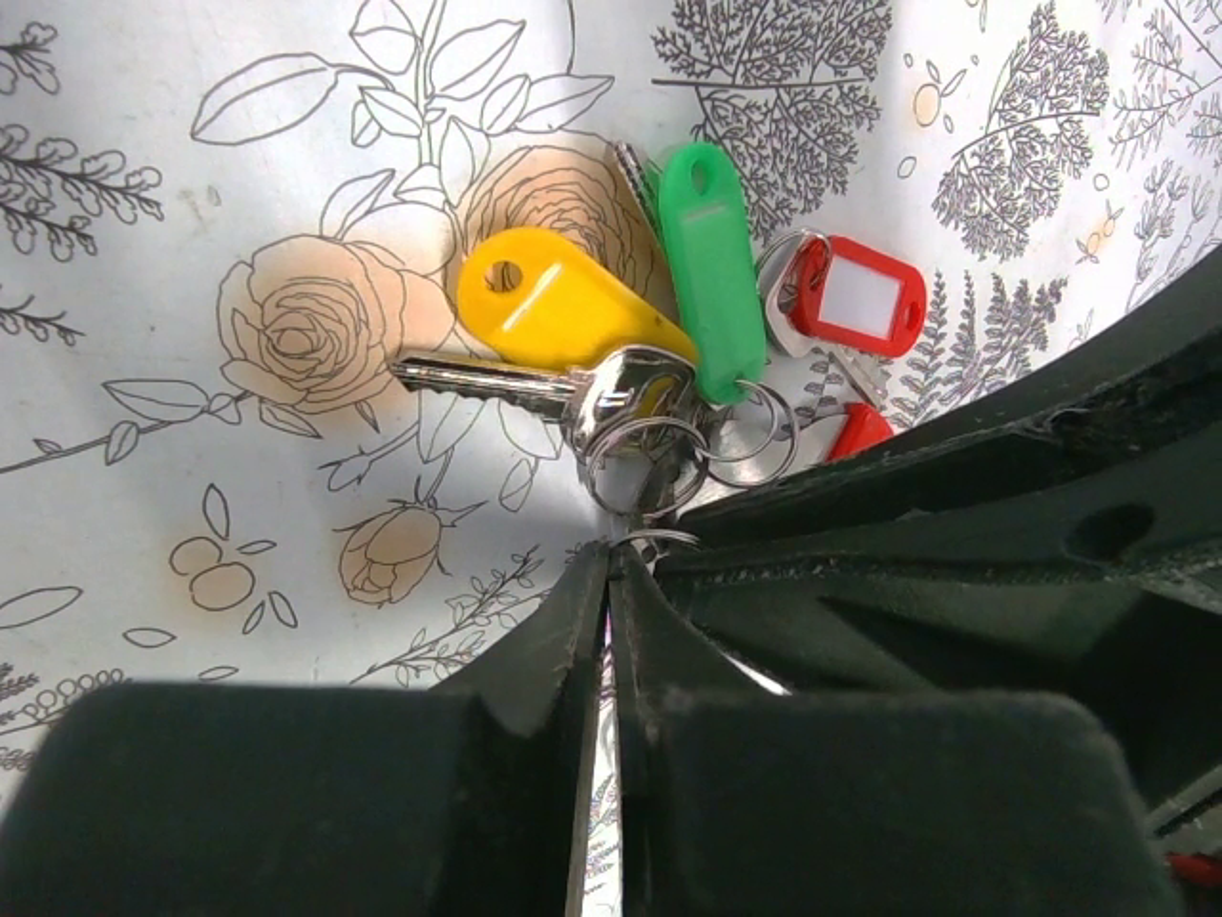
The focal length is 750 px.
the green tag at (711,249) max extent	48 mm
the red tag at (856,297) compared to the yellow tag at (554,306), nearer	The yellow tag
